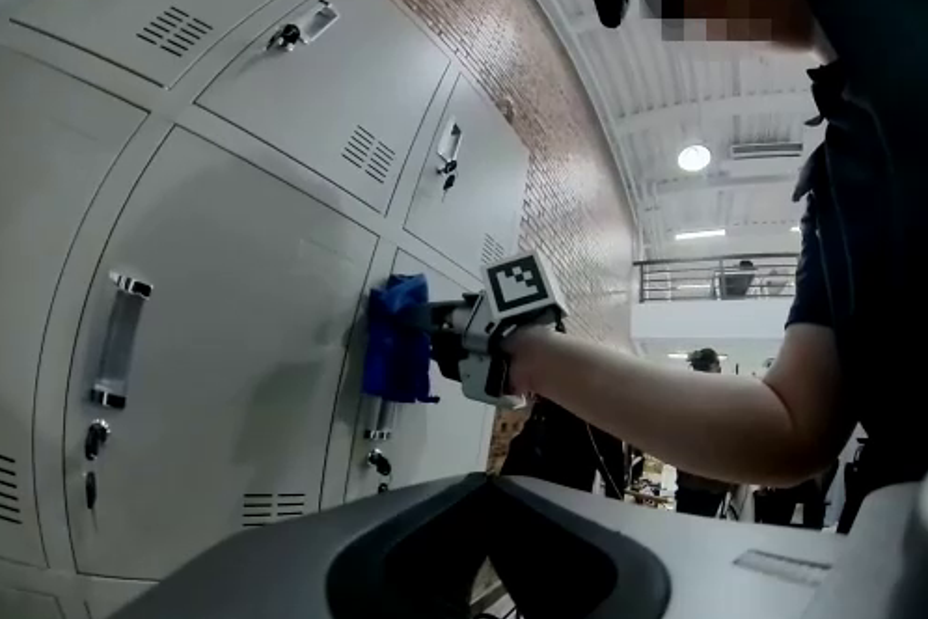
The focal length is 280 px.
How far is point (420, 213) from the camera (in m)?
0.39
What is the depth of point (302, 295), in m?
0.26
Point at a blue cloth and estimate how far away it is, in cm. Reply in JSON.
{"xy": [394, 370], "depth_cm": 32.7}
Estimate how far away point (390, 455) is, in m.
0.35
